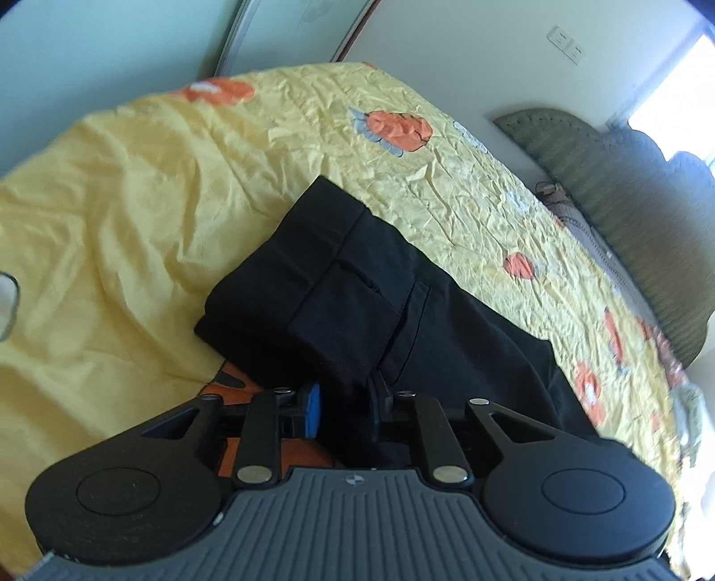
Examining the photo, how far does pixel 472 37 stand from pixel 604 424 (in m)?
1.444

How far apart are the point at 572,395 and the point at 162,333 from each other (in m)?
0.391

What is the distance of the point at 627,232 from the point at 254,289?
1781mm

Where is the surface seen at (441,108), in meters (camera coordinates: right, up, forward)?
(0.395, 0.854, 1.269)

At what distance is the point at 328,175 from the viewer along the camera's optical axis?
285 millimetres

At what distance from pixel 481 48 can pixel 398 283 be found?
141.5cm

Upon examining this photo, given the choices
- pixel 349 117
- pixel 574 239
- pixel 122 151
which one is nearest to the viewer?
pixel 122 151

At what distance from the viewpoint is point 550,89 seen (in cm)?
101.8

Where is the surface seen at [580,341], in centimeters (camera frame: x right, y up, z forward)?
(34.7, -6.3, 42.1)

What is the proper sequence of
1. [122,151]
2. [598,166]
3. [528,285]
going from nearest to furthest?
[122,151], [528,285], [598,166]

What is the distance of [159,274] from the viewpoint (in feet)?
0.521

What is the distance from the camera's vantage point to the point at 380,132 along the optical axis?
0.398 meters

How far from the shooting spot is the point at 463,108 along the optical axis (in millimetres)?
1236

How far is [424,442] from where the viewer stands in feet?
0.236

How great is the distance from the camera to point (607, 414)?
36.7 centimetres

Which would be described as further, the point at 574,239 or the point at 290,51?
the point at 290,51

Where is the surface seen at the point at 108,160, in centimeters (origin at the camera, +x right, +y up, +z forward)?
(-16.3, 9.4, 16.3)

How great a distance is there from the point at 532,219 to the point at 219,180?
0.581m

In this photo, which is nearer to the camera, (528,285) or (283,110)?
(283,110)

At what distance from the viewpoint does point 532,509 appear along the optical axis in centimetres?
4.7

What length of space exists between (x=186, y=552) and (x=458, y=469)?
5.5 cm

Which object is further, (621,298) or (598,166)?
(598,166)

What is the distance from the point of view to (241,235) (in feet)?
0.677
